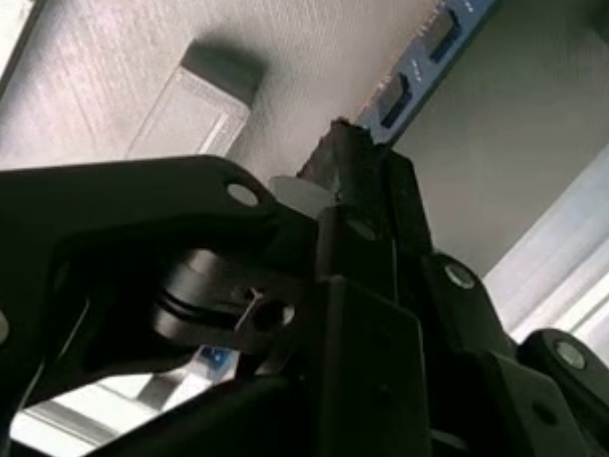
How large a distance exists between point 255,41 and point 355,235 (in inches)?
2.55

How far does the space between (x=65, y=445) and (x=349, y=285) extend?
0.172 metres

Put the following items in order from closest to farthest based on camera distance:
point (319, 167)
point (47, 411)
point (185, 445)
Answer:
1. point (185, 445)
2. point (319, 167)
3. point (47, 411)

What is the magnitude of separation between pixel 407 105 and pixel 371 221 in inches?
1.52

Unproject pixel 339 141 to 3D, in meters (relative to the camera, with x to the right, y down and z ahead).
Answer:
(0.007, -0.017, 0.158)

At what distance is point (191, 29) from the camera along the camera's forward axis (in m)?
0.167

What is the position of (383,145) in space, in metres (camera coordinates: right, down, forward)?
(0.016, -0.017, 0.162)

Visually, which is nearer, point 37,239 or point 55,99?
point 37,239

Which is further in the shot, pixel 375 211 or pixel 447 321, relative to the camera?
pixel 375 211

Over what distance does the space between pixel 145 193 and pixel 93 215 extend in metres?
0.011

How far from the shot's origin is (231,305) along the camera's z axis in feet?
0.374

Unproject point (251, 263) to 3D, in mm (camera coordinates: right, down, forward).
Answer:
(-7, 5, 112)

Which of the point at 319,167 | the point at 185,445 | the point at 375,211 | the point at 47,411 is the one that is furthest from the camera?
the point at 47,411

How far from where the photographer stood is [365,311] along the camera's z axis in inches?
3.91

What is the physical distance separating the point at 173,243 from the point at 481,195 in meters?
0.101

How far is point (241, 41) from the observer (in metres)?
0.168

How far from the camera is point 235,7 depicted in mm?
164

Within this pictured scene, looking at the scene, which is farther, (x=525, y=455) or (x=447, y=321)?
(x=447, y=321)

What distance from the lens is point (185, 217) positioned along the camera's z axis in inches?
4.13

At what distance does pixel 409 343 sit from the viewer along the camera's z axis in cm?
9.9

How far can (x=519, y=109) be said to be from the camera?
174 millimetres

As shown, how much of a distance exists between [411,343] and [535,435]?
0.060 ft

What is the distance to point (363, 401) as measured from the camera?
0.277 ft
